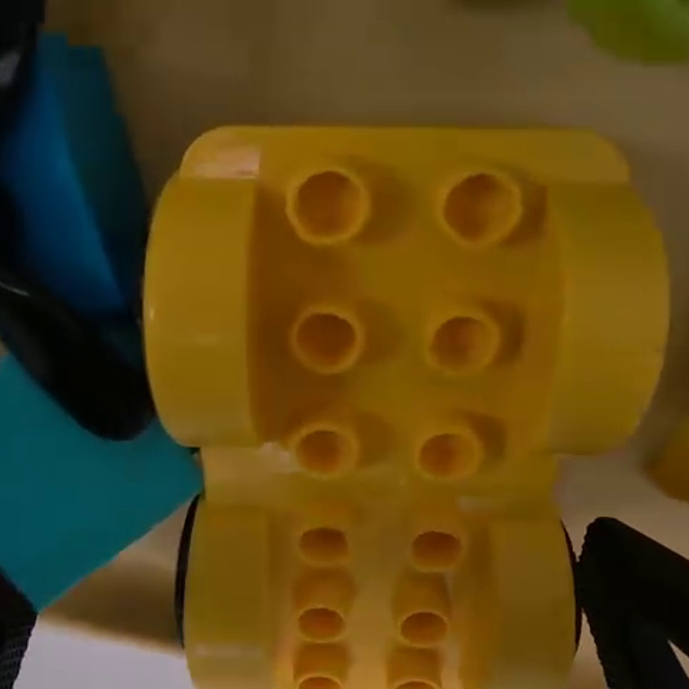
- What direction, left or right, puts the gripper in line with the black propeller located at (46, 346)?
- Left, that's it.
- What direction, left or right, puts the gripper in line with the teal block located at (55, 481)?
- Left, that's it.
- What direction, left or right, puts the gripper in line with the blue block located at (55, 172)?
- Left, that's it.
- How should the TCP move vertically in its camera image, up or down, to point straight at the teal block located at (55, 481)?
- It has to go up to point at the teal block located at (55, 481).
